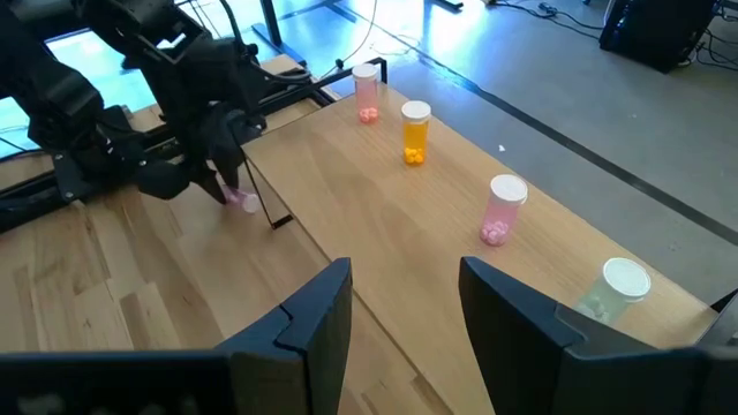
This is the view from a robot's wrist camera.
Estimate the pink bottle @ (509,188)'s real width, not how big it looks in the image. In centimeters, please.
The span of the pink bottle @ (509,188) from edge to edge is 2.2 cm.

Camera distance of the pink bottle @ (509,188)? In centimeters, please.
The camera sees the pink bottle @ (509,188) at a depth of 27.2 cm.

